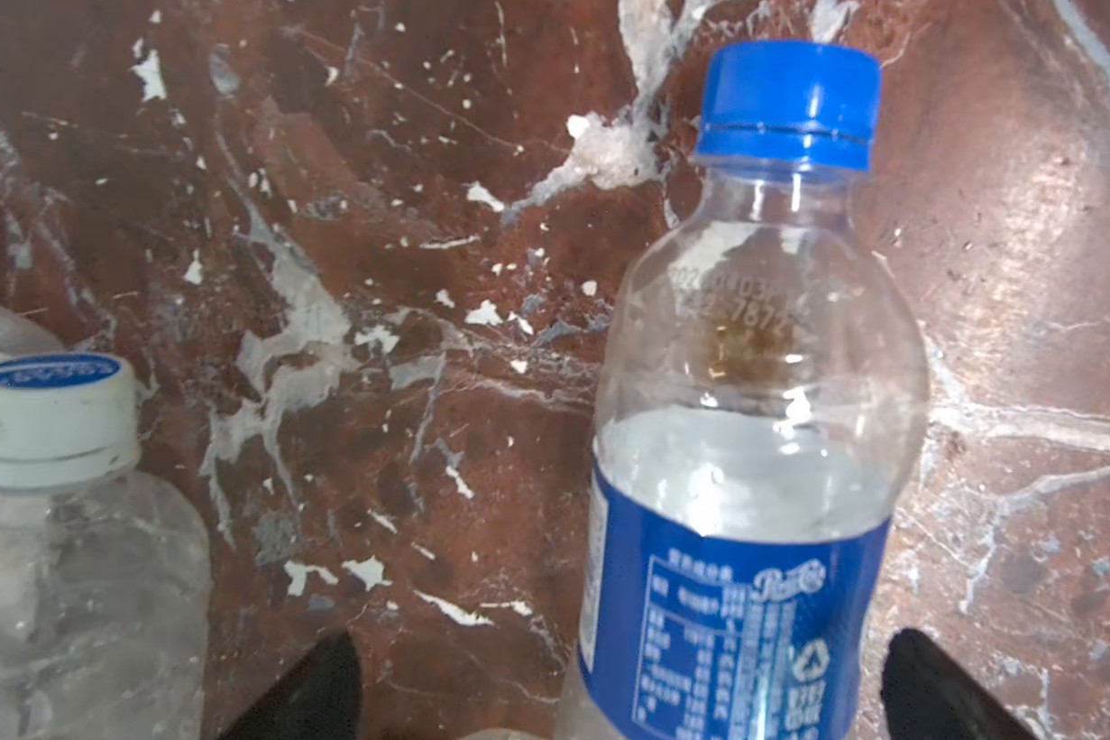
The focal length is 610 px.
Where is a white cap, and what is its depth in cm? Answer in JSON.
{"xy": [47, 404], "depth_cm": 13.6}
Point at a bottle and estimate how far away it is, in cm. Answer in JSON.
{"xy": [763, 389], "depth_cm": 9.6}
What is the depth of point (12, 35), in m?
0.17
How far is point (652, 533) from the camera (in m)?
0.10
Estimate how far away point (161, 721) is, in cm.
15.8
